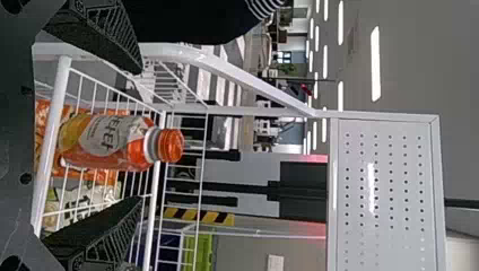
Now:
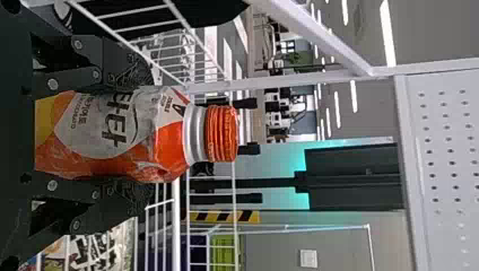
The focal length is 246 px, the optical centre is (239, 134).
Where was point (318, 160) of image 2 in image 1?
[291, 173]
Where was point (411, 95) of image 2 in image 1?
[340, 134]
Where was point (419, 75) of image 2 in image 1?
[348, 119]
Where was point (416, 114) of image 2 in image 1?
[341, 149]
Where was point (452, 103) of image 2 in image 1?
[368, 143]
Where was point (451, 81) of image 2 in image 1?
[369, 128]
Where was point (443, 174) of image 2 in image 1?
[354, 195]
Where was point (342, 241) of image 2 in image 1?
[308, 250]
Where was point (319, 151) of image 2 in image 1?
[293, 165]
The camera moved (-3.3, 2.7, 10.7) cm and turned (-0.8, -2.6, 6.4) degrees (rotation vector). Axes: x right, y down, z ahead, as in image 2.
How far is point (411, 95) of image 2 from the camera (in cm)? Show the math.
In image 1: (340, 134)
Lens distortion: small
Corrected for the turn = (340, 134) rotated by (0.8, 2.6, -6.4) degrees = (352, 118)
Shift in x = 352 - 411 = -59 px
Pixels from centre = 352 - 239 = 113 px
Depth = (focal length * move right - pixels from centre * move ahead) / shift = (246 * (-3.3) - 113 * 10.7) / (-59) = (-811.8 - 1209.1) / (-59) = -2020.9 / (-59) = 34.3 cm
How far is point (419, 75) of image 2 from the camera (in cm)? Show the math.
In image 1: (348, 119)
Lens distortion: small
Corrected for the turn = (348, 119) rotated by (0.8, 2.6, -6.4) degrees = (359, 102)
Shift in x = 359 - 419 = -60 px
Pixels from centre = 359 - 239 = 120 px
Depth = (focal length * move right - pixels from centre * move ahead) / shift = (246 * (-3.3) - 120 * 10.7) / (-60) = (-811.8 - 1284) / (-60) = -2095.8 / (-60) = 34.9 cm
